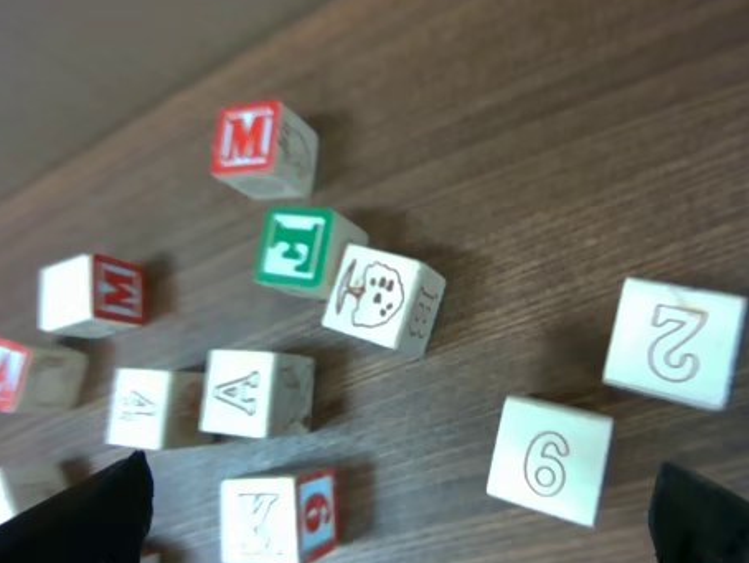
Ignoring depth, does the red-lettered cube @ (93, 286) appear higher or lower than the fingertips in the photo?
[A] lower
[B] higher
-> [B] higher
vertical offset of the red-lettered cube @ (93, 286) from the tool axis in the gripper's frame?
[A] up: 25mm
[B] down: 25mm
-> [B] down: 25mm
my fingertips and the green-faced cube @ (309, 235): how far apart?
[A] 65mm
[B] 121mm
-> [B] 121mm
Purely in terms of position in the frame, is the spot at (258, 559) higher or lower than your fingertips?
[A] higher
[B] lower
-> [B] lower
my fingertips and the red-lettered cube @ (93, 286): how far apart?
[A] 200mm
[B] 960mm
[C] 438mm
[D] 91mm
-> [A] 200mm
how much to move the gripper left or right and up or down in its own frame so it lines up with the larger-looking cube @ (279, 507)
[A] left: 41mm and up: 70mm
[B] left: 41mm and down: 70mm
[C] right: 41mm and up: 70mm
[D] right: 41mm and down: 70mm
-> [B] left: 41mm and down: 70mm
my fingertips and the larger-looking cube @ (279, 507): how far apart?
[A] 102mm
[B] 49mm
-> [A] 102mm
